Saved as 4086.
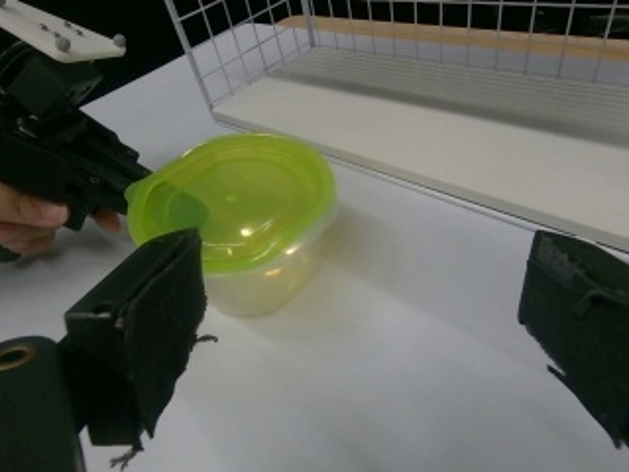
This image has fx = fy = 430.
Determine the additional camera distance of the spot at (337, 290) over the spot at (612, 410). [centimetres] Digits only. 17.2
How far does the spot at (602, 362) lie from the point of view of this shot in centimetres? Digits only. 7.1
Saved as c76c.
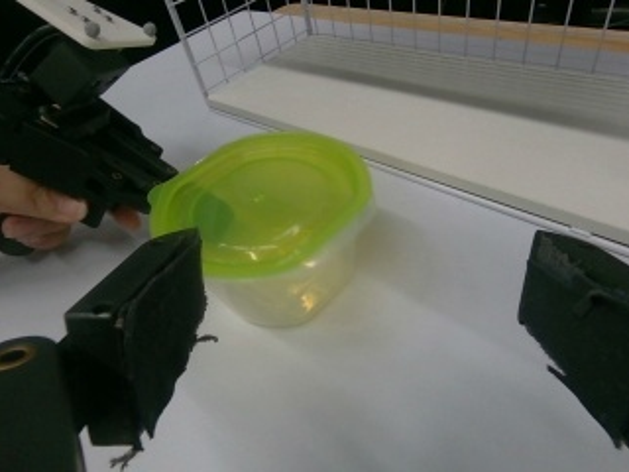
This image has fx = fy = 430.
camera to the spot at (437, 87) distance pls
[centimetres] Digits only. 34.2
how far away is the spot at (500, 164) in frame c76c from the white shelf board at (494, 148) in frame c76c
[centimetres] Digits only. 1.7
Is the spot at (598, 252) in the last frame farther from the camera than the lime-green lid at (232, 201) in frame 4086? No
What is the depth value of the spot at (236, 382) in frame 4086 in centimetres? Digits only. 21.1
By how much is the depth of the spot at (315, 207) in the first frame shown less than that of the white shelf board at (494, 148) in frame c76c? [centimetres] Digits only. 6.1
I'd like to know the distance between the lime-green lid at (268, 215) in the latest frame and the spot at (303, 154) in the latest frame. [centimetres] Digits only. 4.4
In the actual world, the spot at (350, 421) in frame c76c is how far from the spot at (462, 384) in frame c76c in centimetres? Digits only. 5.1
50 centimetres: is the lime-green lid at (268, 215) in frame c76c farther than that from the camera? No
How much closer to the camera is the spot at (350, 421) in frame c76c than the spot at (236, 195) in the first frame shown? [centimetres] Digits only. 5.3
